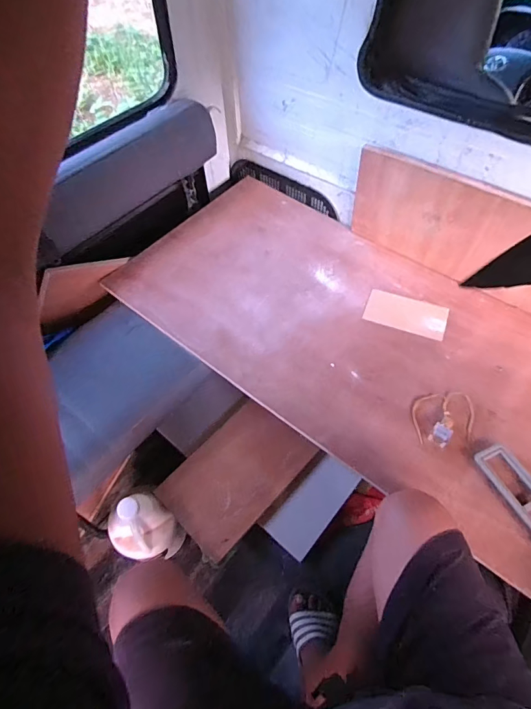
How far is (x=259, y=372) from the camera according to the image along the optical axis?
81.9 cm

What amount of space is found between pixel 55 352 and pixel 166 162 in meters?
0.54

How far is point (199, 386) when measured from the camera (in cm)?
88.1

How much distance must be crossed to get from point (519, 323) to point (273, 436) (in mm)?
597

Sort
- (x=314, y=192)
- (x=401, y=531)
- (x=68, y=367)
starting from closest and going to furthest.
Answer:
(x=401, y=531) < (x=68, y=367) < (x=314, y=192)

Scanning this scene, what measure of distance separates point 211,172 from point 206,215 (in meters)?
0.15

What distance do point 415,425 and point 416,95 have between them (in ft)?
2.20

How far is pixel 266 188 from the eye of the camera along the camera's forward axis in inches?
44.78

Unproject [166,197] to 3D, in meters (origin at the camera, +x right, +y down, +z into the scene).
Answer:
(-0.263, -0.417, 1.062)

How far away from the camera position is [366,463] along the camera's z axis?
2.370 feet

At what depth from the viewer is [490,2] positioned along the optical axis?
0.73 meters

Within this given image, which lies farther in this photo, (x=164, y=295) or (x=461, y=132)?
(x=164, y=295)

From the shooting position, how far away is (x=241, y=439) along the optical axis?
33.24 inches

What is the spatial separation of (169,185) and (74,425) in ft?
2.19

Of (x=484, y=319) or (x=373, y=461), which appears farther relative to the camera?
(x=484, y=319)

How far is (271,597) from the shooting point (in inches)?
33.42

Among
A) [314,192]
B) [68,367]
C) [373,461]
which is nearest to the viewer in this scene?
[373,461]

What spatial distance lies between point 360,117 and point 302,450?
0.74m

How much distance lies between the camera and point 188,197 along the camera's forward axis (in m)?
1.11

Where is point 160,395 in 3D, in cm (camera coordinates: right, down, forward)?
(-22.3, 8.6, 84.9)

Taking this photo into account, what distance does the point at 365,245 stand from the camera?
3.366ft

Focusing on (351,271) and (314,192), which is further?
(314,192)

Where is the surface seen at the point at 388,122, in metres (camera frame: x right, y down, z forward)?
(0.261, -0.494, 0.847)
